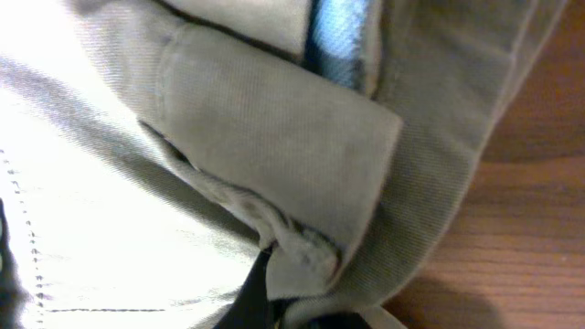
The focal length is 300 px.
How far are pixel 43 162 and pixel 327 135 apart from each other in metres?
0.10

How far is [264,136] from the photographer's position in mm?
78

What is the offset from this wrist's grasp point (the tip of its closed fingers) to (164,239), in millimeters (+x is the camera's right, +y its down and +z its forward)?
(-43, -8, 8)

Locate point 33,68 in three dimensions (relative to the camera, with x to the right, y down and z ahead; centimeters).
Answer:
(-7.9, -2.9, 9.1)

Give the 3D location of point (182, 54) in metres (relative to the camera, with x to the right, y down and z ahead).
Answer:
(-0.029, -0.029, 0.079)

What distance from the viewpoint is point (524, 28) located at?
0.232 feet

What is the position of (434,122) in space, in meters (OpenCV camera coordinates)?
(0.038, -0.011, 0.078)

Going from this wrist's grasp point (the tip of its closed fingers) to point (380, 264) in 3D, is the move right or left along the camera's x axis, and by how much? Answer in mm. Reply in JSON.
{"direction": "right", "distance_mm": 26}

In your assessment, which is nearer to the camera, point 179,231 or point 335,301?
point 335,301

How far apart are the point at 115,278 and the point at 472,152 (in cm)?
12.8

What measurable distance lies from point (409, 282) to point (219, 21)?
0.10m

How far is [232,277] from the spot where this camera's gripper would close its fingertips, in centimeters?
2.2

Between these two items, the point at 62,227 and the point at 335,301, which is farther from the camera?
the point at 62,227

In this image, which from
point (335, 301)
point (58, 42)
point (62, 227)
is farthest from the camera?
point (62, 227)

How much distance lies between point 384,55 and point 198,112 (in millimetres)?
52

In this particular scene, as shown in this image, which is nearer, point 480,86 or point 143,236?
point 480,86

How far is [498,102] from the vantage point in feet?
0.25

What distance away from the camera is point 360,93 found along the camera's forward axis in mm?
79

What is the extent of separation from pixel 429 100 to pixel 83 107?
0.10 metres

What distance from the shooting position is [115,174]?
3.82 inches

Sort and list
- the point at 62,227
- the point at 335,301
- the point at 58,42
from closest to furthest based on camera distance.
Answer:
the point at 335,301 → the point at 58,42 → the point at 62,227

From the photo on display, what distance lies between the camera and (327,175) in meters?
0.08

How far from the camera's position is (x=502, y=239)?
90 mm

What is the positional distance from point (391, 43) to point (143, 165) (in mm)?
84

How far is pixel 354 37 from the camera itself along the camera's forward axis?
74mm

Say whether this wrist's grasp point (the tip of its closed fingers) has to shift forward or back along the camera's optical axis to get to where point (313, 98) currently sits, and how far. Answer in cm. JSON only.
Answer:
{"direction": "back", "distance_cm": 1.9}

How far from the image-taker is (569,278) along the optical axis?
0.301 ft
